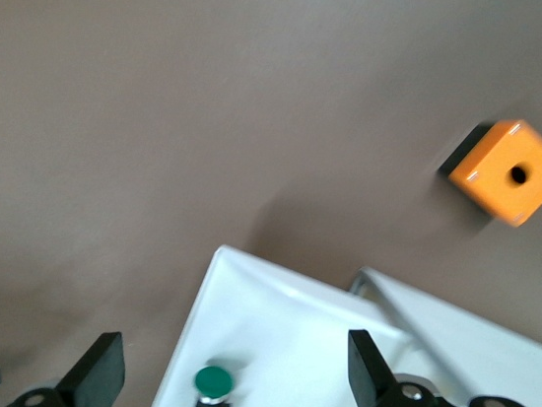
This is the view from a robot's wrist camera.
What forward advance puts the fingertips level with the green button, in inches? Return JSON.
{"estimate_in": 7}

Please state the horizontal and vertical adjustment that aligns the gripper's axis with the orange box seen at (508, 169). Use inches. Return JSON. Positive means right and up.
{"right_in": 10, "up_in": 2}

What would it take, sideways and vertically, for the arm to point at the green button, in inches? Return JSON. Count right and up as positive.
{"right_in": -1, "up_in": -5}

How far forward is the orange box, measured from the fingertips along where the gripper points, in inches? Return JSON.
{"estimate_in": 8}

